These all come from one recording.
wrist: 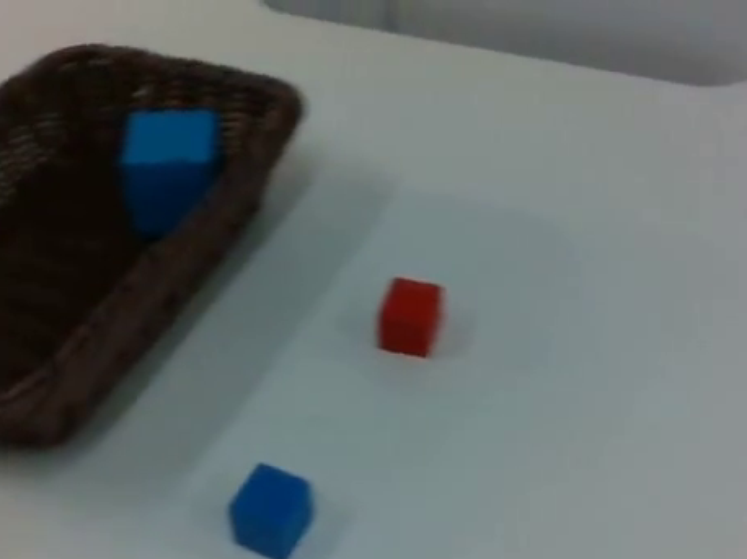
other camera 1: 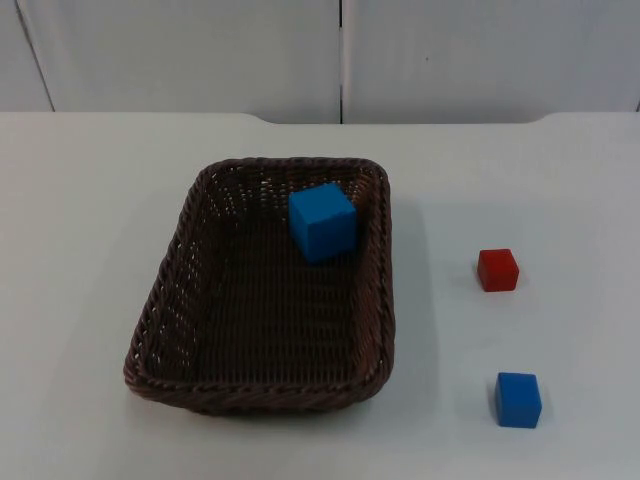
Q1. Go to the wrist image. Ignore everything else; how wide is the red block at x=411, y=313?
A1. 3.5 cm.

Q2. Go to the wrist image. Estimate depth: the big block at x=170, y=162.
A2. 57.3 cm.

